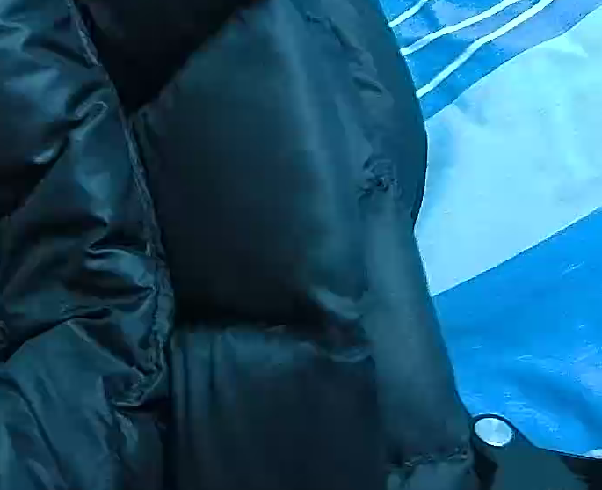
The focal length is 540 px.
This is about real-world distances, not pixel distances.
Distance from the spot at 483,301 to the spot at 448,5? Round it. Don't use digits.
Seven centimetres.

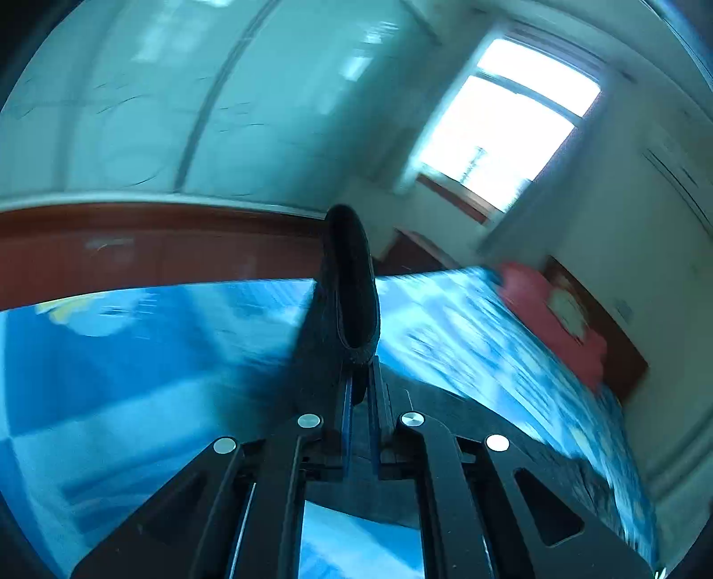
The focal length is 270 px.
Distance from the spot at 248,431 to the spot at 519,231? Round it. Don't use digits.
One hundred seventy-three centimetres.

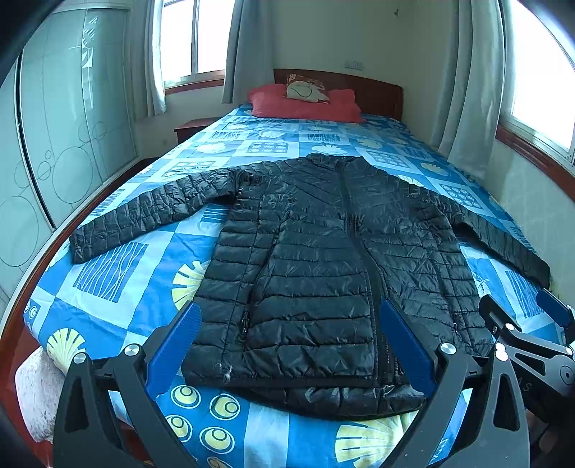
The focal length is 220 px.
Distance from the spot at 389,90 to the spot at 164,244? Round it. Don't use digits.
Two hundred three centimetres.

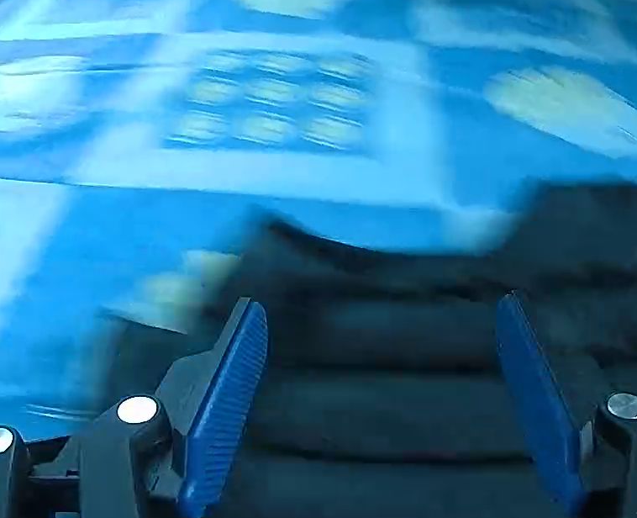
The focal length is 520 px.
Distance from the spot at 436,200 to the spot at 270,34? Round it. Don't use digits.
Twenty-five centimetres.

